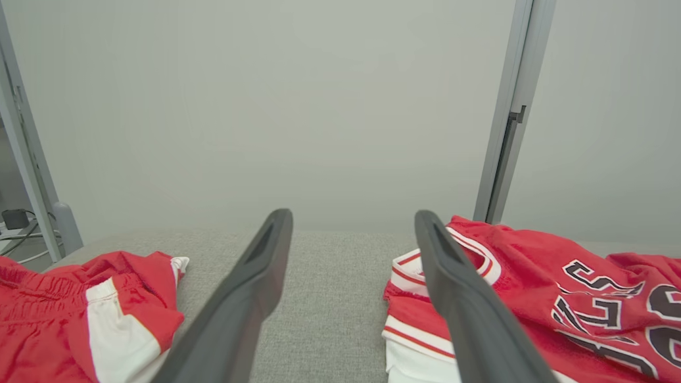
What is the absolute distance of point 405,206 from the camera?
700 millimetres

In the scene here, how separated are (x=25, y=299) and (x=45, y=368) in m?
0.07

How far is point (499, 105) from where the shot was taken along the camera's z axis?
1.986ft

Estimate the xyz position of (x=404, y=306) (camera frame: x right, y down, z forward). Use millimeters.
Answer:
(53, 95, 260)

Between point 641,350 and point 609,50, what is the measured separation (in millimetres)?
581

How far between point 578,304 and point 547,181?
19.18 inches

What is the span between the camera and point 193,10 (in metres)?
0.60

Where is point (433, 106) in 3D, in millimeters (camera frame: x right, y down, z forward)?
(181, -165, 615)

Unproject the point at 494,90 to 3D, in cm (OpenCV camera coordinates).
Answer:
(29.4, -19.3, 59.4)

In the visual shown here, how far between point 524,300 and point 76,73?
85.2 centimetres

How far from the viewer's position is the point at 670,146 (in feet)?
1.94

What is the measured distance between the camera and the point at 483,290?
2.85 inches

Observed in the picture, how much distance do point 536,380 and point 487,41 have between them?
0.64m

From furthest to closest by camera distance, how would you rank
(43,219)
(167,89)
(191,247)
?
(43,219) → (167,89) → (191,247)

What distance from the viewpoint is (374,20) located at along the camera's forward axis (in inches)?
22.51

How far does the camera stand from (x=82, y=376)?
21.2cm

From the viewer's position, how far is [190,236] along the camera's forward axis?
17.01 inches

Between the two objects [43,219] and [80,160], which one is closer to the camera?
[80,160]

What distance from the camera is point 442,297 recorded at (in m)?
0.08

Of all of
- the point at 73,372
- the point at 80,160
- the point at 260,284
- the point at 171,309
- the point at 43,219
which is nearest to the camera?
the point at 260,284

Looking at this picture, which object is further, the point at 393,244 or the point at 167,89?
the point at 167,89

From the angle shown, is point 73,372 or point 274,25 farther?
point 274,25

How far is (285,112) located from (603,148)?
64.5 cm
